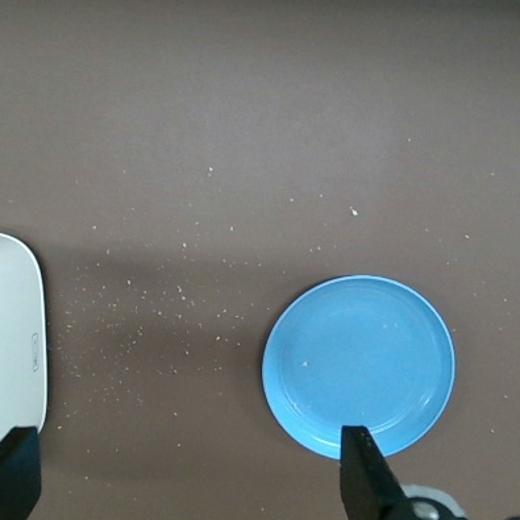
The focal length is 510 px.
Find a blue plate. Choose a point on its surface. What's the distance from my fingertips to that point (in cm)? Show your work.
Where the fingertips would meet: at (192, 436), depth ≈ 16.4 cm
Blue plate: at (358, 353), depth ≈ 53.9 cm
Forward = object depth − fingertip depth = 53.9 − 16.4 = 37.5 cm
Right of the fingertips ≈ 15.2 cm
Down from the fingertips ≈ 5.4 cm
Distance = √(forward² + right² + down²) = √(37.5² + 15.2² + 5.4²) = 40.8 cm
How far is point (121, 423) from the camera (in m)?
0.55
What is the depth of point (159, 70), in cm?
51.1
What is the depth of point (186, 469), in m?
0.56
